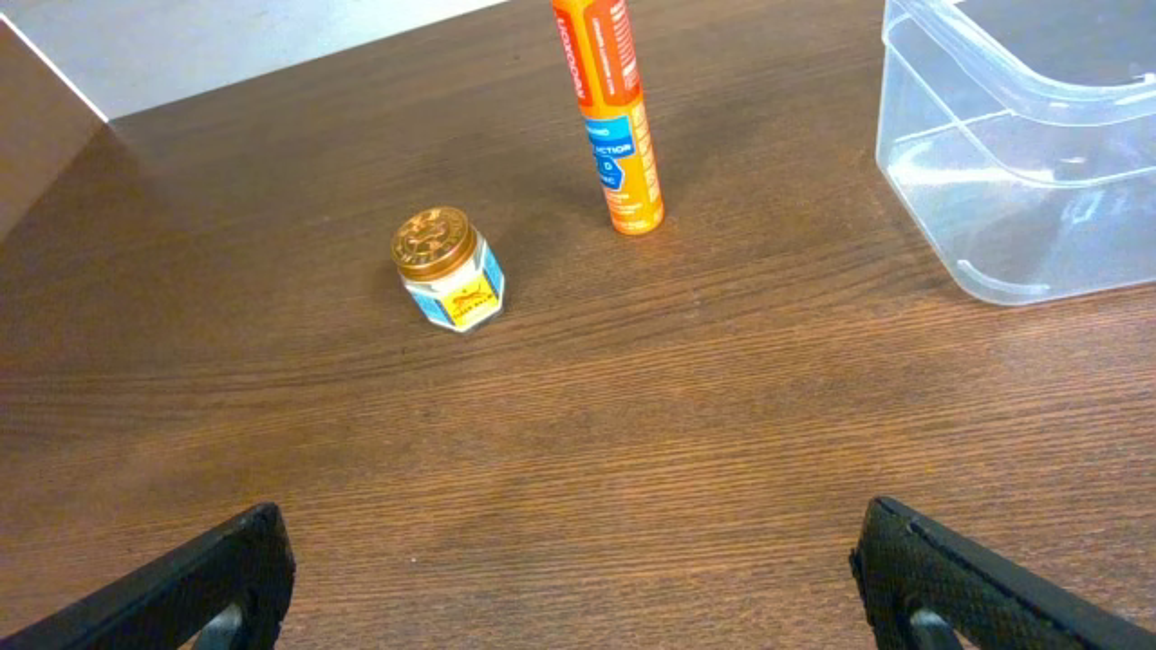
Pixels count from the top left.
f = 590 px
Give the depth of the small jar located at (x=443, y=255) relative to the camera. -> Around 10.3in.
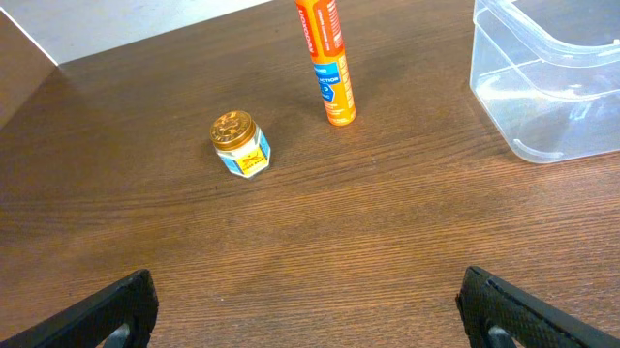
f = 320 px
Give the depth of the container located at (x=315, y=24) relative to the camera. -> Around 9.0in.
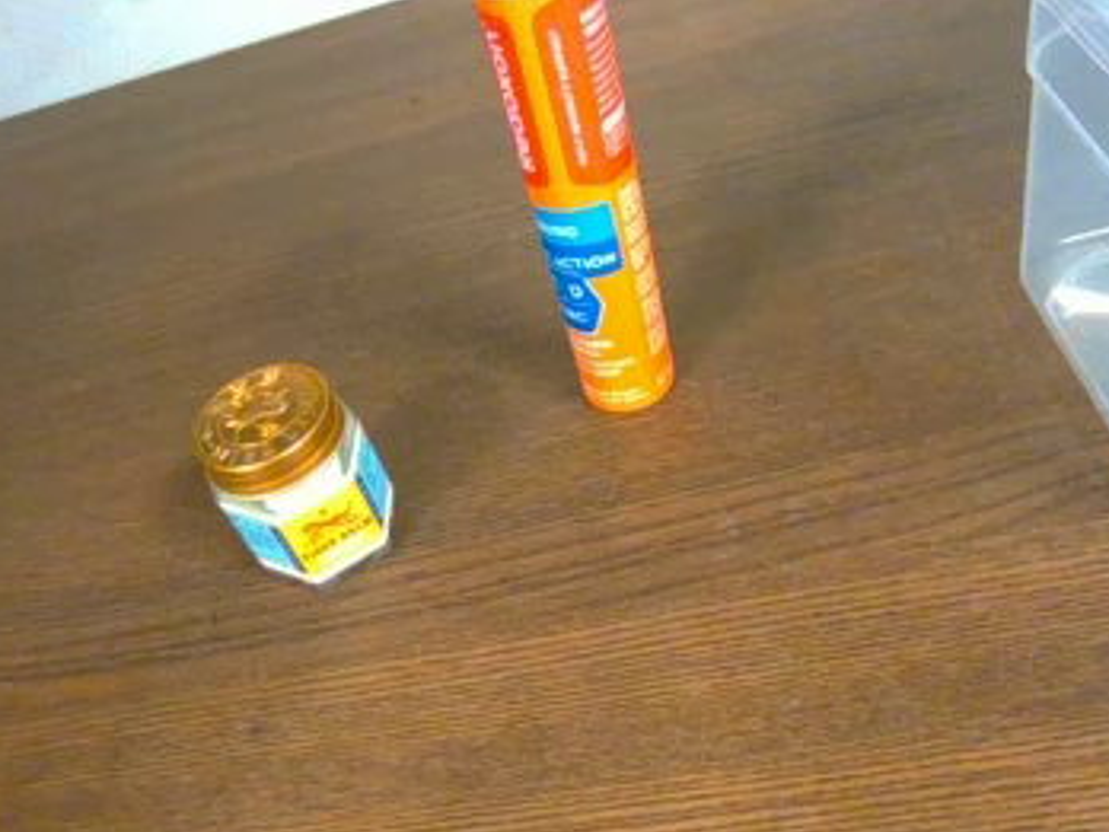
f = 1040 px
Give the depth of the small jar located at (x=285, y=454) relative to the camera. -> Around 10.3in.
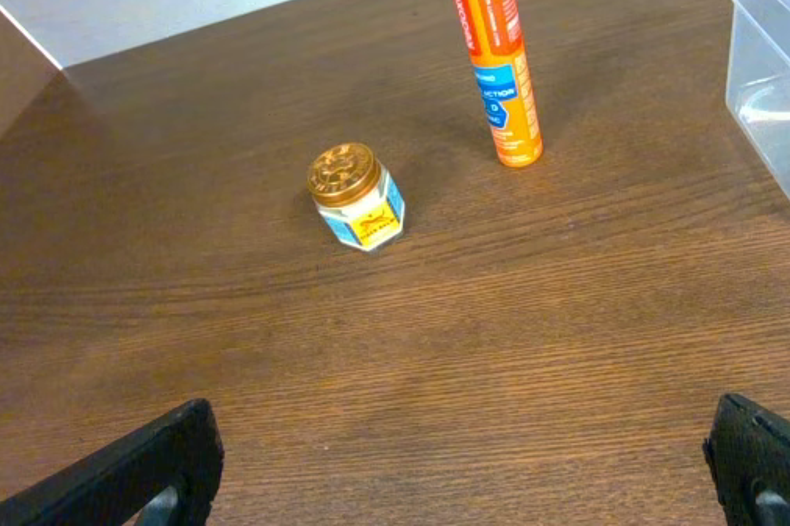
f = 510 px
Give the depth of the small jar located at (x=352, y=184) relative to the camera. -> Around 10.3in.
